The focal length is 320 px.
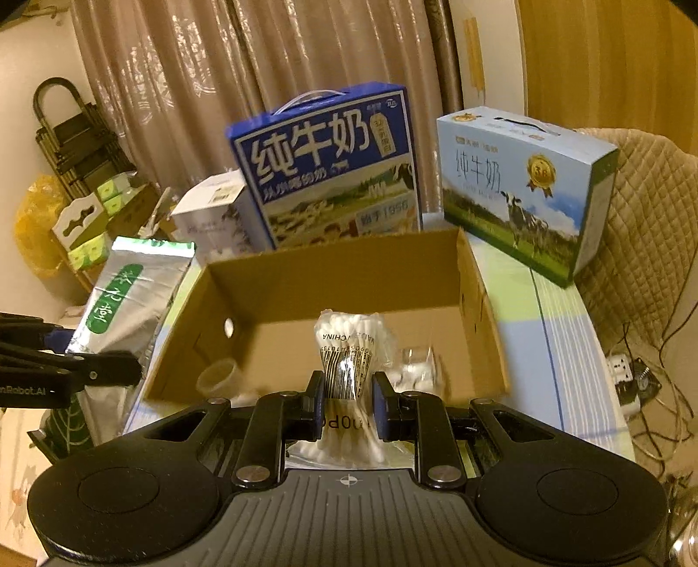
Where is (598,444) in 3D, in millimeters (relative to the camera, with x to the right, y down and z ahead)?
(273, 155, 252)

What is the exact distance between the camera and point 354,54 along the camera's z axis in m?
1.050

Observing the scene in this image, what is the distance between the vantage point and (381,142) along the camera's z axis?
37.7 centimetres

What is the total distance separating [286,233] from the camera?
40.4 cm

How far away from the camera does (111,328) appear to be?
0.167 meters

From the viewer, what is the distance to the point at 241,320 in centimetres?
48.3

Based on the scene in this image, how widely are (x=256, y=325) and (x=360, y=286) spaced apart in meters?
0.181

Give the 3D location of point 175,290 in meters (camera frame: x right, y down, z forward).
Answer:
(-0.119, -0.008, 0.203)

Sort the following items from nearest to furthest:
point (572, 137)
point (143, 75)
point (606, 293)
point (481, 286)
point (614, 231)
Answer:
point (481, 286) → point (572, 137) → point (614, 231) → point (606, 293) → point (143, 75)

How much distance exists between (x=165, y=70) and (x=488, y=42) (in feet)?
4.743

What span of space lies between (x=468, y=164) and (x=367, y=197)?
0.607ft

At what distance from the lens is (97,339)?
0.523 ft

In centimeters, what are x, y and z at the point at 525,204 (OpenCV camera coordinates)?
(25.2, -13.9, 40.3)

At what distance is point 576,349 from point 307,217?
387 millimetres

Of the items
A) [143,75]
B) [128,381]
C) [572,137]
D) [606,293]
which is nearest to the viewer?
[128,381]

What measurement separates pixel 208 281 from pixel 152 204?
3.664 feet

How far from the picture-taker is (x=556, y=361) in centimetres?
34.0

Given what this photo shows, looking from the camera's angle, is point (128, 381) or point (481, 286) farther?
point (481, 286)

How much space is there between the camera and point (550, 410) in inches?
11.85

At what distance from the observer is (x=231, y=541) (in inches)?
1.51

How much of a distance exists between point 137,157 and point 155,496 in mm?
2083

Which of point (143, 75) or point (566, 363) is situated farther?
point (143, 75)

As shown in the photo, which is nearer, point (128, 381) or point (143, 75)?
point (128, 381)
